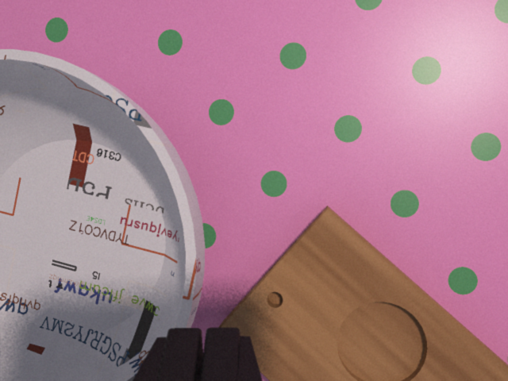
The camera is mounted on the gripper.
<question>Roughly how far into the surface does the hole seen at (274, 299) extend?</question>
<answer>Approx. 0.005 m</answer>
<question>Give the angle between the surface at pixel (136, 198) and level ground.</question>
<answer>Approx. 0°</answer>
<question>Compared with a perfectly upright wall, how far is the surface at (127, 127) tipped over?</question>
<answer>Approx. 38°</answer>
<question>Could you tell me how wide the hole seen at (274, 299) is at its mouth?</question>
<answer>Approx. 0.006 m</answer>
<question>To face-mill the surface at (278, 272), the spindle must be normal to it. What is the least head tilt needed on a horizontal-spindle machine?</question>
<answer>Approx. 90°</answer>
